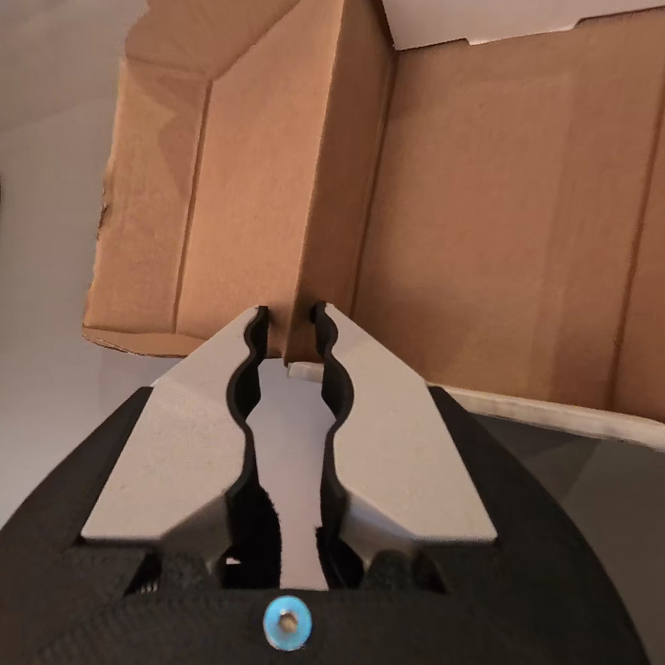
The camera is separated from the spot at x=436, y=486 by 7.2 centimeters.
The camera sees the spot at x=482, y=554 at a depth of 6.2 centimeters.
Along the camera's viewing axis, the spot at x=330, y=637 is 4.6 centimeters out.
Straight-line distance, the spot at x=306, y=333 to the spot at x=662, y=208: 12.1 centimeters.
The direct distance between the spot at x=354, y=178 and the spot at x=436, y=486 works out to 13.4 centimeters.
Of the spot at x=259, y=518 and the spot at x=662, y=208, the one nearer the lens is the spot at x=662, y=208.
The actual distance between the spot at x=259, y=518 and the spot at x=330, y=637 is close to 15.2 centimeters.
